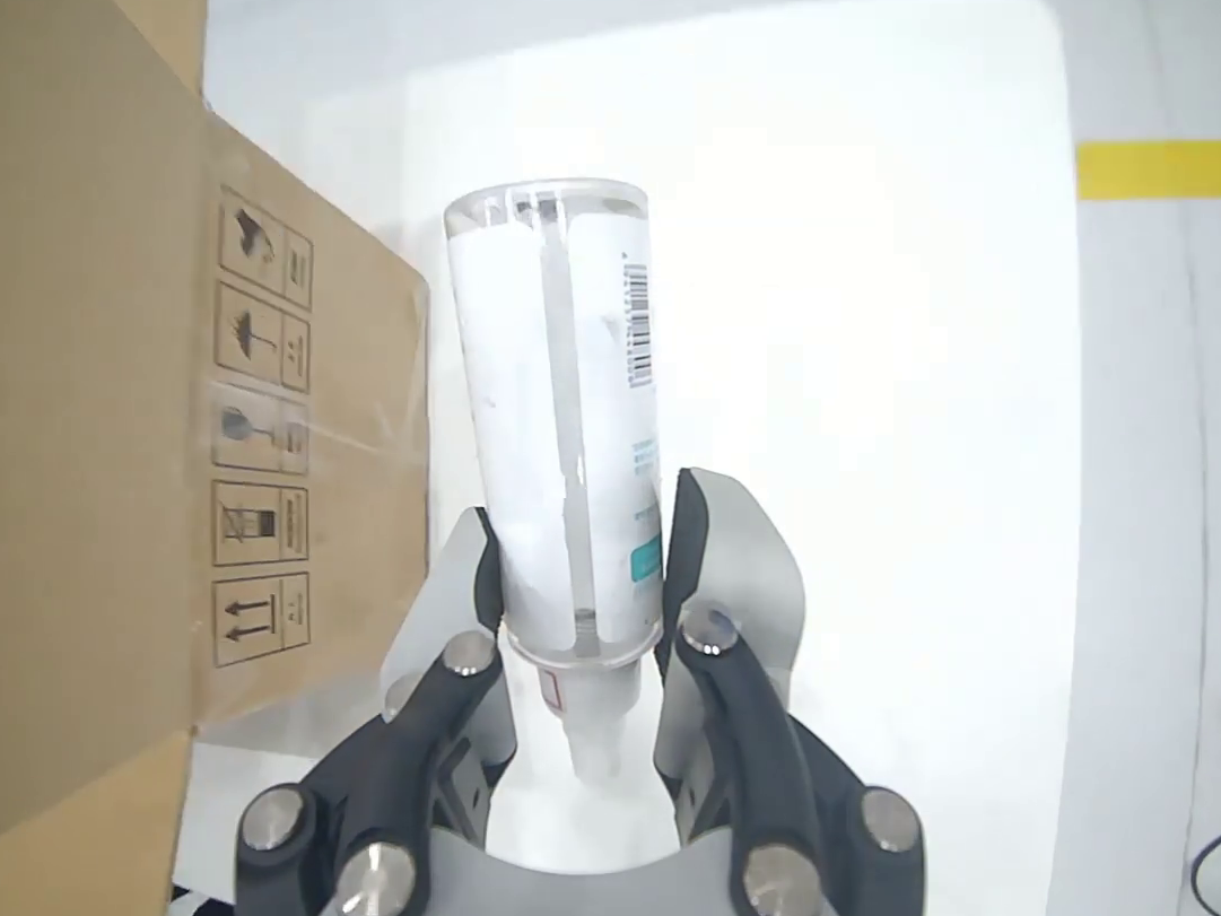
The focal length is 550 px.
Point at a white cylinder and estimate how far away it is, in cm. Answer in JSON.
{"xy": [549, 263], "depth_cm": 8.5}
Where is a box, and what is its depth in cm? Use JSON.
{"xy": [247, 507], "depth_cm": 21.8}
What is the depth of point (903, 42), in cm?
28.5
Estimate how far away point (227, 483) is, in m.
0.207
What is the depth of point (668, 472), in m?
0.314
